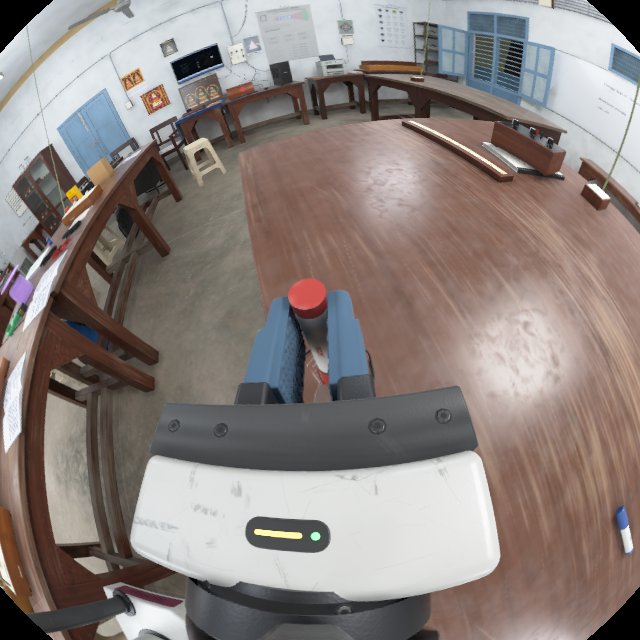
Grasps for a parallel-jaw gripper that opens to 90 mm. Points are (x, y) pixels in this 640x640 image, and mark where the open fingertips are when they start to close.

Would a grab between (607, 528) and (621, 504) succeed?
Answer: No

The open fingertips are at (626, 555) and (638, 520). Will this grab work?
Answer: No

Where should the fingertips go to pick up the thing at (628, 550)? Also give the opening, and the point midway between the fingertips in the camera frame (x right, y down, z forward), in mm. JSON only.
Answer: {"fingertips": [[615, 542], [629, 522]], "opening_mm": 47, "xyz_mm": [498, 350, 59]}

